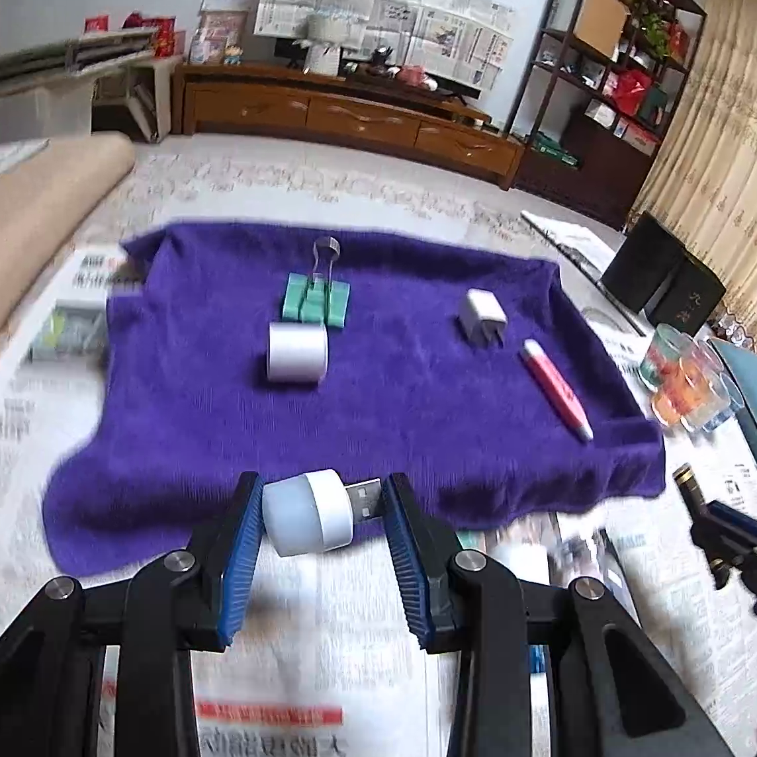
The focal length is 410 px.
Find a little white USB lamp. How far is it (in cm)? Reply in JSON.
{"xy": [313, 511], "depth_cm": 10.2}
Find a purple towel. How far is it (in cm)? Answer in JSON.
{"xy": [396, 398], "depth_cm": 23.6}
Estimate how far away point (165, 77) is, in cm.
140.7
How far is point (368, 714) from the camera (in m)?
0.127
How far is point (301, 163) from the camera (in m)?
1.584
